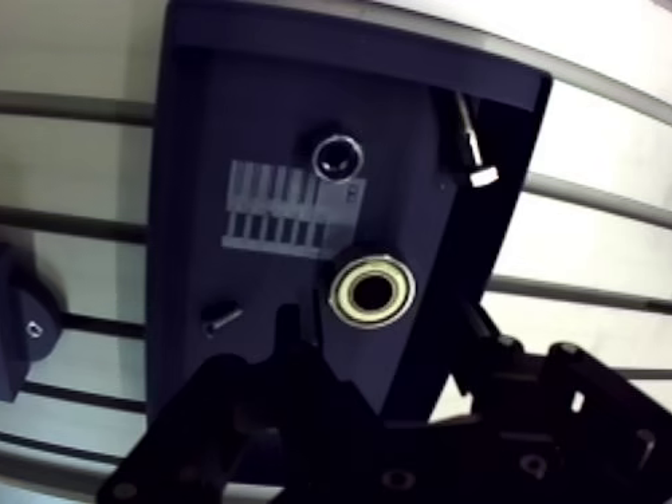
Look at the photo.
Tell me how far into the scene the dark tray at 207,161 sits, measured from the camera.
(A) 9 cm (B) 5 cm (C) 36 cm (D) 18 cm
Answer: D
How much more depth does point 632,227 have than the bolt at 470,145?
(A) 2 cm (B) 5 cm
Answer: B
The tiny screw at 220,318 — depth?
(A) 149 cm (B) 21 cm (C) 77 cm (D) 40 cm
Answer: B
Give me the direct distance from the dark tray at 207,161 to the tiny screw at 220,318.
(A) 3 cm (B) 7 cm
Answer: B
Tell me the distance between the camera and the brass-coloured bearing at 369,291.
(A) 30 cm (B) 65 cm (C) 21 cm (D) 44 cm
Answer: C
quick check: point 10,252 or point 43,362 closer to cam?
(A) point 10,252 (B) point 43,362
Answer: A
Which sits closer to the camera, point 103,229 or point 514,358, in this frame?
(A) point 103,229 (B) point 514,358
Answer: B
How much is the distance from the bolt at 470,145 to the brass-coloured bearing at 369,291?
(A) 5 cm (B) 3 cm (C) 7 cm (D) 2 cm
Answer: C
